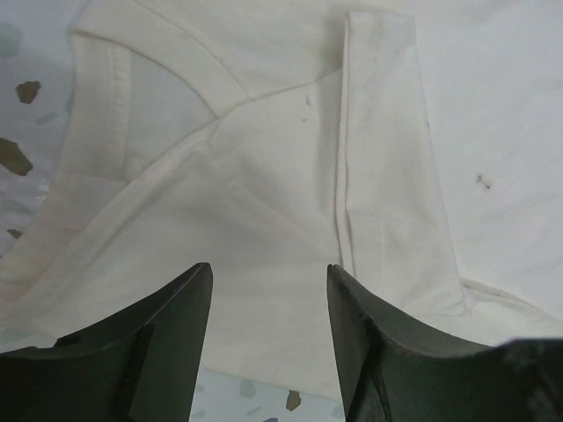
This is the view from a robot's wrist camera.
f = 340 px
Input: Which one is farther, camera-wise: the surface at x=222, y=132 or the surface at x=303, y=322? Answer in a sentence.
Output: Of the surface at x=222, y=132 and the surface at x=303, y=322, the one sitting further away is the surface at x=303, y=322.
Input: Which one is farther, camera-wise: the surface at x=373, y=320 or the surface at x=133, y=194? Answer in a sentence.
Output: Of the surface at x=373, y=320 and the surface at x=133, y=194, the one sitting further away is the surface at x=133, y=194.
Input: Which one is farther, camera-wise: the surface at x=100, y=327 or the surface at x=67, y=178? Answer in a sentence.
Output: Of the surface at x=100, y=327 and the surface at x=67, y=178, the one sitting further away is the surface at x=67, y=178.
